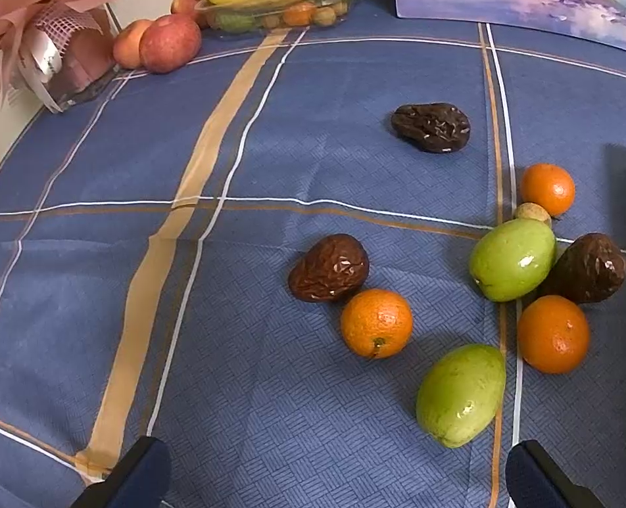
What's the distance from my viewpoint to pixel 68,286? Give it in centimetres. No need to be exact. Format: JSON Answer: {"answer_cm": 28}
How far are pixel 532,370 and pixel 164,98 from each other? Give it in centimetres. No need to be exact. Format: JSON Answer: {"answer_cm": 42}
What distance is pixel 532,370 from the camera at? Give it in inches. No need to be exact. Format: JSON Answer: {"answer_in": 7}
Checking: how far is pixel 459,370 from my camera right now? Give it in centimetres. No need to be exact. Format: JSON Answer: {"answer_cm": 16}
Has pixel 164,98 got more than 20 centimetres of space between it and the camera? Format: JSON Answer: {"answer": true}
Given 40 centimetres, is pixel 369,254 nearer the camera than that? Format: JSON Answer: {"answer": true}
